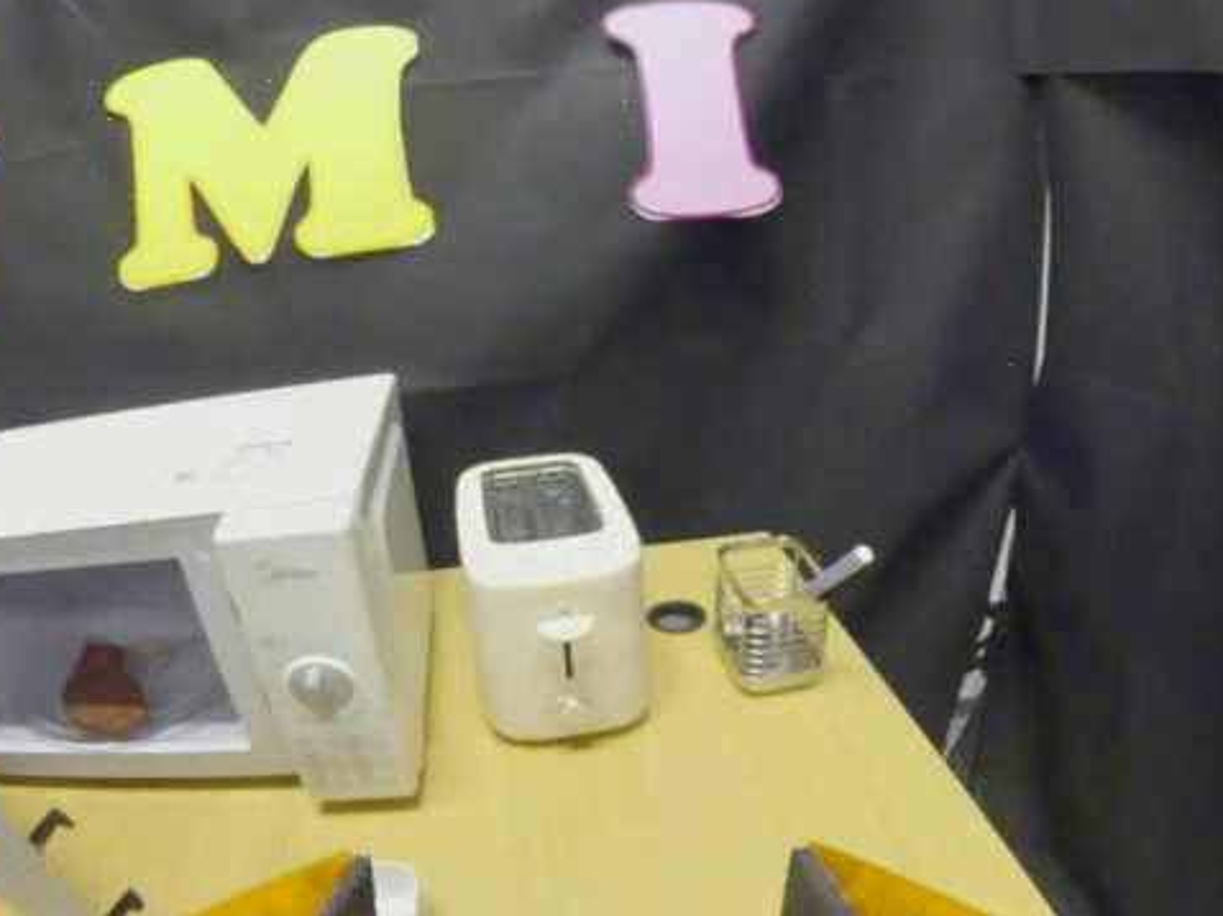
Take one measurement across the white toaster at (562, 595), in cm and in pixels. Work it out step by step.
Actual span: about 11.6 cm
Endpoints: (471, 608), (641, 585)
Span in the image = sqrt((641 - 471)^2 + (608 - 585)^2) = 172 px
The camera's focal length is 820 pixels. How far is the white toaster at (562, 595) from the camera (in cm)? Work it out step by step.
Distance = focal length * actual span / span in the image = 820 * 11.6 / 172 = 55.3 cm
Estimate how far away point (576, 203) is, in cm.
80.3
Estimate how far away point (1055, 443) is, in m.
0.88
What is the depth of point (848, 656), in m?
0.66
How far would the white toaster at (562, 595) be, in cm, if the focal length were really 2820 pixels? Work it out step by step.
Distance = focal length * actual span / span in the image = 2820 * 11.6 / 172 = 190.2 cm
